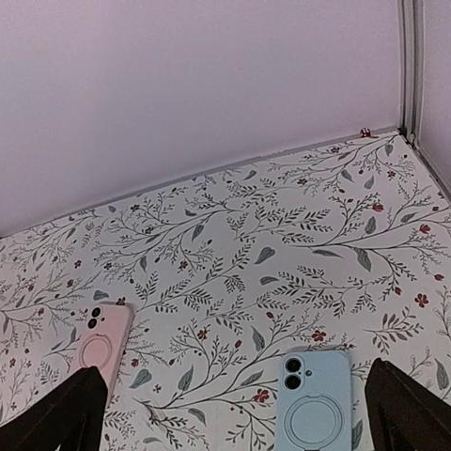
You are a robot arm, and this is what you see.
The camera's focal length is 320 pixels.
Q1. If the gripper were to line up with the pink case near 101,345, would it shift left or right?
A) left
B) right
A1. A)

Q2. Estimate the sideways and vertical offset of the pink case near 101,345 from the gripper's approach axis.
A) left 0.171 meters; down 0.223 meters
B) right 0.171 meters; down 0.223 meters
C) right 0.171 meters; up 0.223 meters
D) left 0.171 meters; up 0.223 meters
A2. A)

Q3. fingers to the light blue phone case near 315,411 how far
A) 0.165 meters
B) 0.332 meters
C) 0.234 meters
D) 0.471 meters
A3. C)

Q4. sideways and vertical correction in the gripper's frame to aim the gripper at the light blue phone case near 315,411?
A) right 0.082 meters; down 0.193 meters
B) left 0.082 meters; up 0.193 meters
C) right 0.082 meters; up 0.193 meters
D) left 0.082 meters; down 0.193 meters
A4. A)

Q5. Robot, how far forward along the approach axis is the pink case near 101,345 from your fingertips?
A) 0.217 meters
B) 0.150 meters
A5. A)

